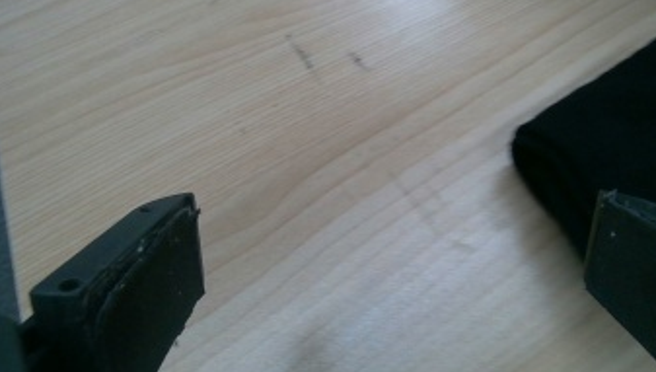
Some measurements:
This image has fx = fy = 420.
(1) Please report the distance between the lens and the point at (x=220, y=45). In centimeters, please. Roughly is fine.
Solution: roughly 23cm
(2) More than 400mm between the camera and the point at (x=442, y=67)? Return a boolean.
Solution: false
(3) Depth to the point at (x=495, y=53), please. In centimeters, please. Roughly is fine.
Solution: roughly 19cm
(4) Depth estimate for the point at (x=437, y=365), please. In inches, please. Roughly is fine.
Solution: roughly 5in
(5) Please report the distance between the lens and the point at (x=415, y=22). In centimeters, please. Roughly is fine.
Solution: roughly 21cm
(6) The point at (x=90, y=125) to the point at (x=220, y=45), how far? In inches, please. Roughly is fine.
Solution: roughly 3in
